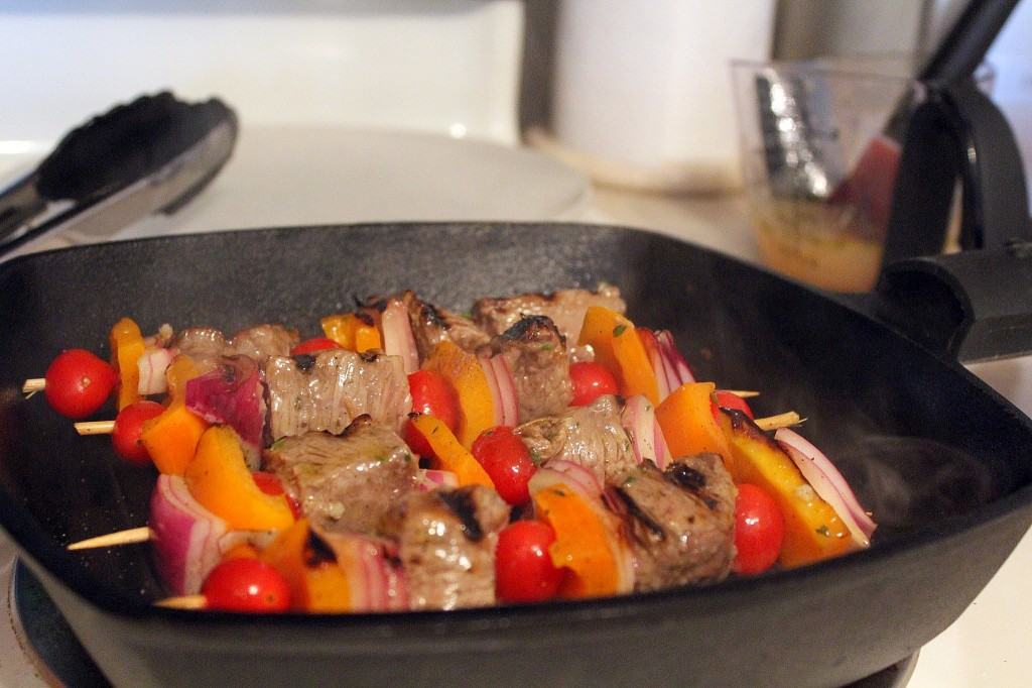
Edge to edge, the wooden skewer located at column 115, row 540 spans 0.003 meters.
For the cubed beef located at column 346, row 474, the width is 0.031 meters.
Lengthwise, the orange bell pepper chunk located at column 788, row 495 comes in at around 0.051 meters.
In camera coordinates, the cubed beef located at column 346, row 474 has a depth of 0.427 meters.
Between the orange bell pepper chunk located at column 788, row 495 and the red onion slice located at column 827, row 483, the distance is 0.014 meters.
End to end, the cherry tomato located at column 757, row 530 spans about 0.025 meters.
